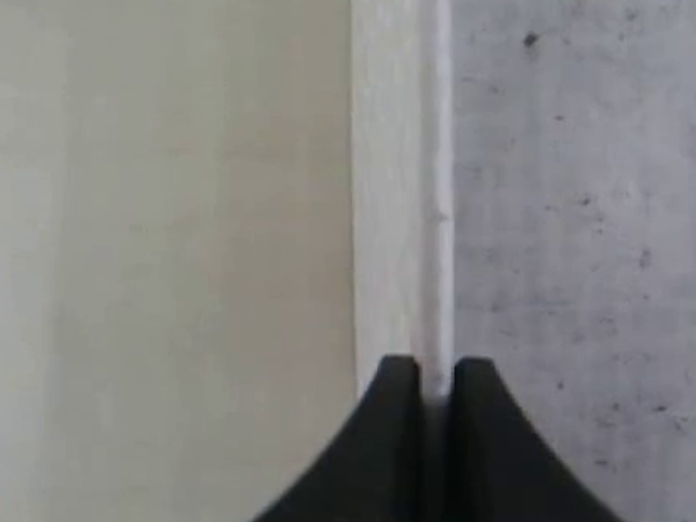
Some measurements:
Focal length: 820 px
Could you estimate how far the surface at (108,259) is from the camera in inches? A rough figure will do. Roughly 7 in.
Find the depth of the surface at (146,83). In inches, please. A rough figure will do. The camera is 7 in from the surface at (146,83).
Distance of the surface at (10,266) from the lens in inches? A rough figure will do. Looks like 7 in.
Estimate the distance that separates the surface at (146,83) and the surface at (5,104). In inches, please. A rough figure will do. ~1 in
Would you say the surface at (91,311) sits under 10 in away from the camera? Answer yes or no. yes
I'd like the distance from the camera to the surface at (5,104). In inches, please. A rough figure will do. Around 7 in.
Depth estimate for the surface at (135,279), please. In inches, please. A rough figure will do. It's about 7 in away.
